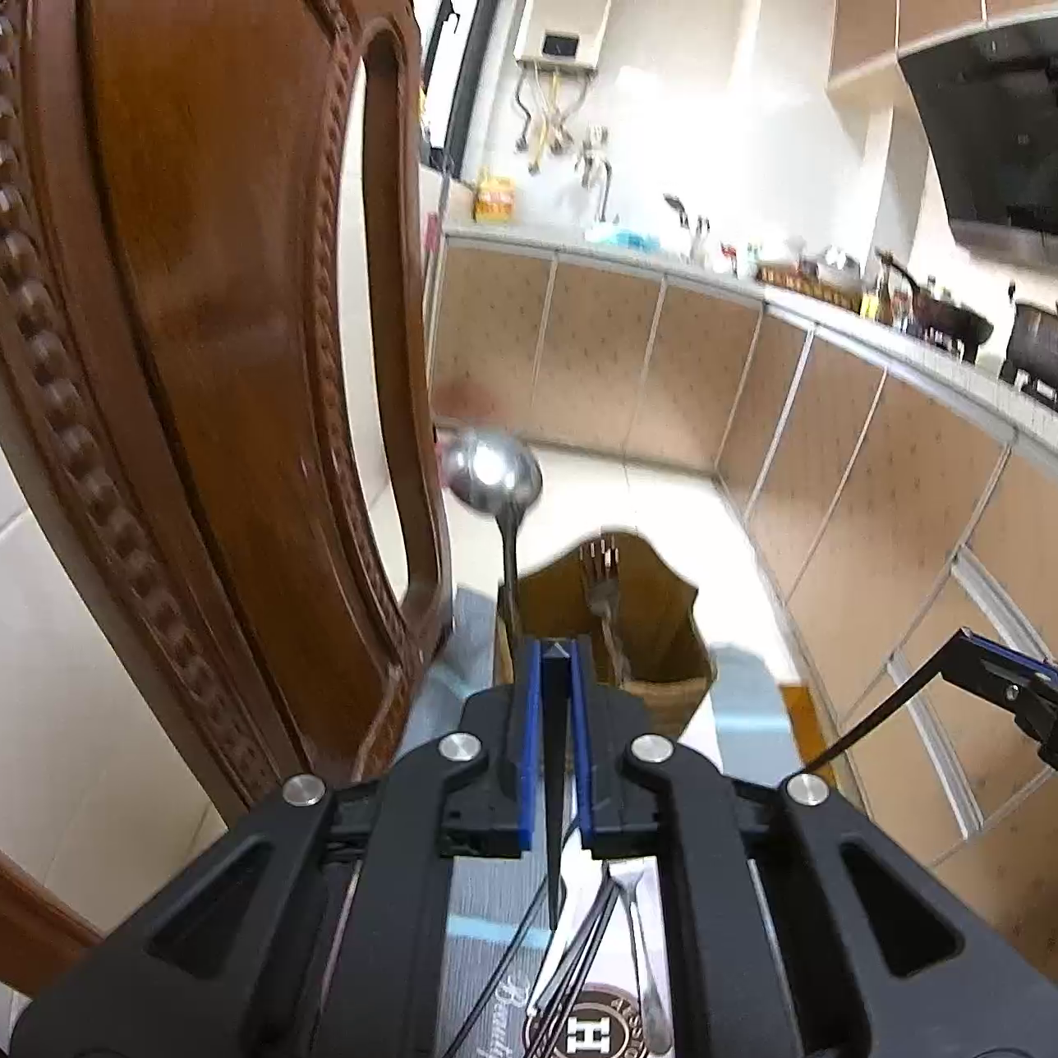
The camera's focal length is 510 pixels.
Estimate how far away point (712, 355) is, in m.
1.68
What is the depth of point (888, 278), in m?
1.23
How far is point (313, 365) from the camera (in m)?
0.21
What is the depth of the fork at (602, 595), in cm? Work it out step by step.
Actual span: about 8.3 cm
Opposite edges: (597, 538), (609, 660)
Apparent span = sqrt((609 - 597)^2 + (660 - 538)^2) = 123 px
Depth = focal length * actual span / apparent span = 510 * 8.3 / 123 = 34.4 cm
